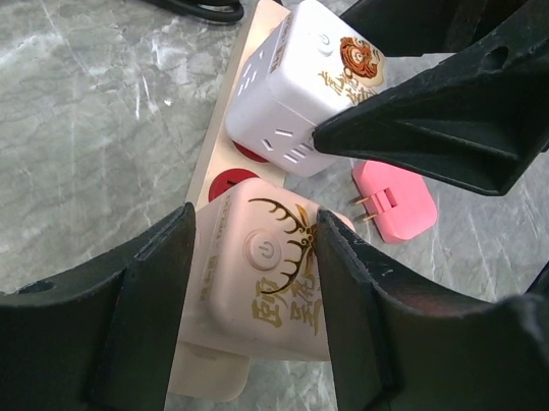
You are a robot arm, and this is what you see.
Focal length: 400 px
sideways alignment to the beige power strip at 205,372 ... 2.3 centimetres left
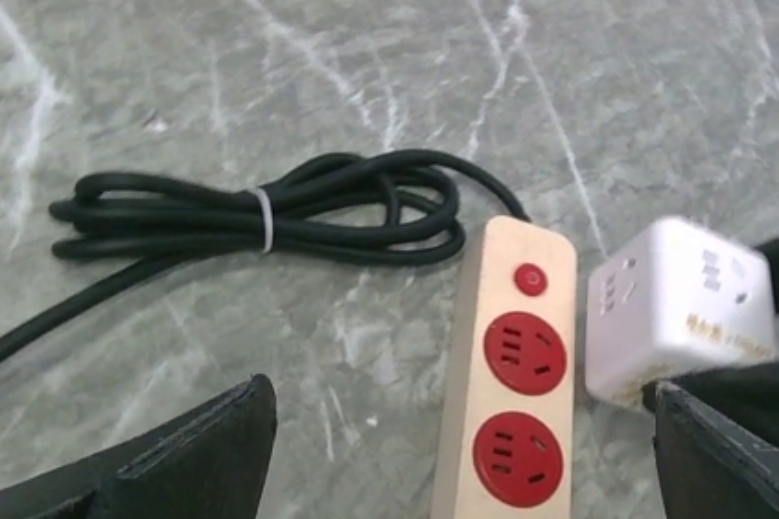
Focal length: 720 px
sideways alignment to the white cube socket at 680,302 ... 7.4 centimetres right
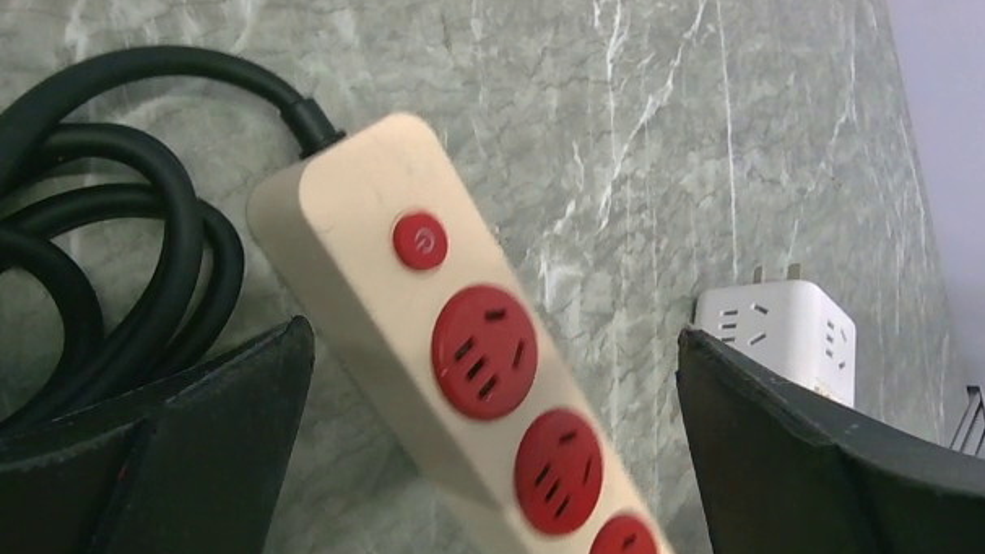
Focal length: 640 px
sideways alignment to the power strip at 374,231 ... 2.8 centimetres left
